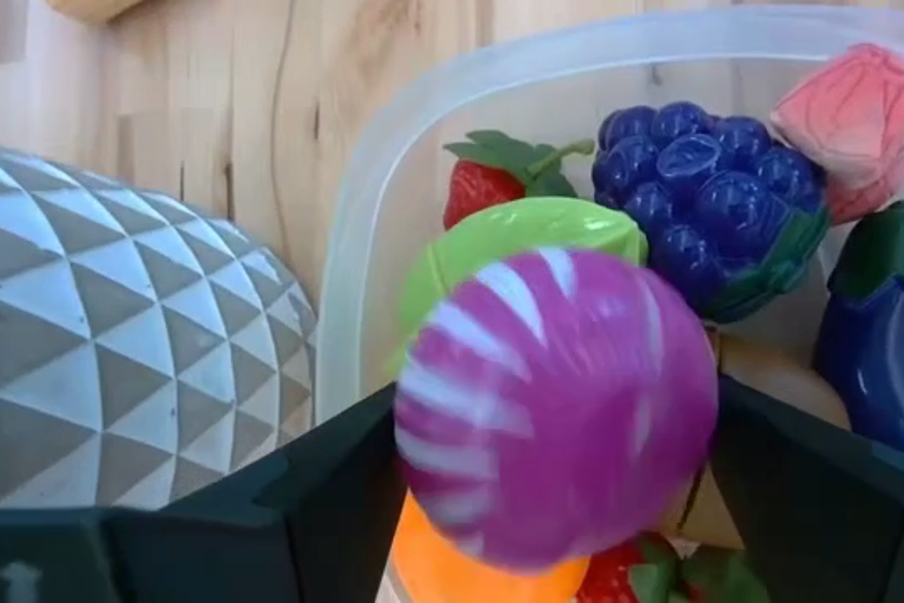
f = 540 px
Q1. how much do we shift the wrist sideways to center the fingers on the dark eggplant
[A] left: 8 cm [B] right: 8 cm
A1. B

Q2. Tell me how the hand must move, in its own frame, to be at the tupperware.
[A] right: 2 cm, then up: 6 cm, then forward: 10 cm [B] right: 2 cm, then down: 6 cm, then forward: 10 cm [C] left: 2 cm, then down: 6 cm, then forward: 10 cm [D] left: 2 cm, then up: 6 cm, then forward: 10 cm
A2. D

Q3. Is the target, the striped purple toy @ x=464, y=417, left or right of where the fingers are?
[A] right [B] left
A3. B

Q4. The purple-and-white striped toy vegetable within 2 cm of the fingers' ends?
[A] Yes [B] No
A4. B

